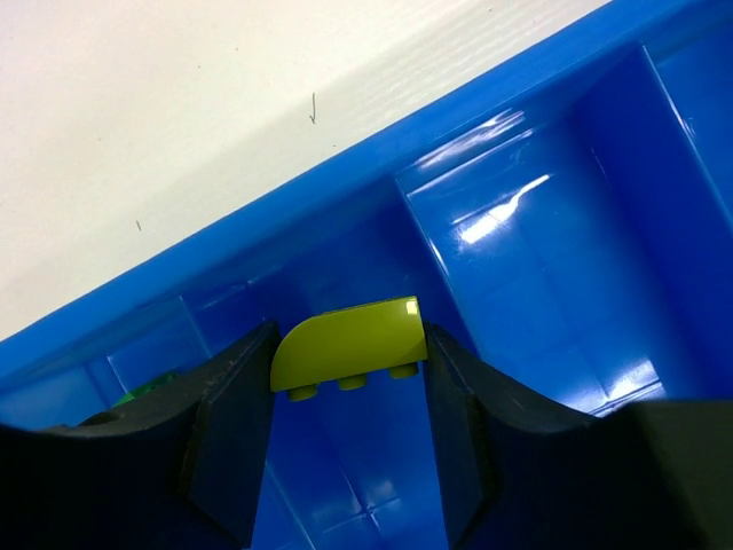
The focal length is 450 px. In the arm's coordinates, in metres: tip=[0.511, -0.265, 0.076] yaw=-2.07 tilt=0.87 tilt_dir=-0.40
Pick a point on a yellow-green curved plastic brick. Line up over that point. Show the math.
Yellow-green curved plastic brick: pixel (344, 335)
Going straight down, the gripper lands at: (350, 331)
Offset right in the picture: about 0.000 m
Offset up in the picture: about 0.001 m
Picture right, in the arm's axes = (cos(yaw), sin(yaw)) = (cos(-2.07), sin(-2.07)) = (-0.479, -0.878)
Picture up, in the arm's axes = (-sin(yaw), cos(yaw)) = (0.878, -0.479)
Move = offset right * picture right + offset up * picture up = 0.000 * (-0.479, -0.878) + 0.001 * (0.878, -0.479) = (0.001, 0.000) m
New position = tip + move = (0.511, -0.265) + (0.001, 0.000) = (0.512, -0.265) m
Length of the move = sqrt(0.001^2 + 0.000^2) = 0.001 m
Lined up before the move (within 0.02 m)? 0.001 < 0.02, so yes
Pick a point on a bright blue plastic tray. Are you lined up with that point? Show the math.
Bright blue plastic tray: pixel (514, 228)
Going straight down, the gripper lands at: (350, 331)
Offset right in the picture: about 0.064 m
Offset up in the picture: about 0.038 m
Picture right, in the arm's axes = (cos(yaw), sin(yaw)) = (cos(-2.07), sin(-2.07)) = (-0.479, -0.878)
Picture up, in the arm's axes = (-sin(yaw), cos(yaw)) = (0.878, -0.479)
Move = offset right * picture right + offset up * picture up = 0.064 * (-0.479, -0.878) + 0.038 * (0.878, -0.479) = (0.003, -0.074) m
New position = tip + move = (0.511, -0.265) + (0.003, -0.074) = (0.514, -0.339) m
Length of the move = sqrt(0.003^2 + (-0.074)^2) = 0.074 m
Lined up (within 0.02 m)? 0.074 >= 0.02, so no
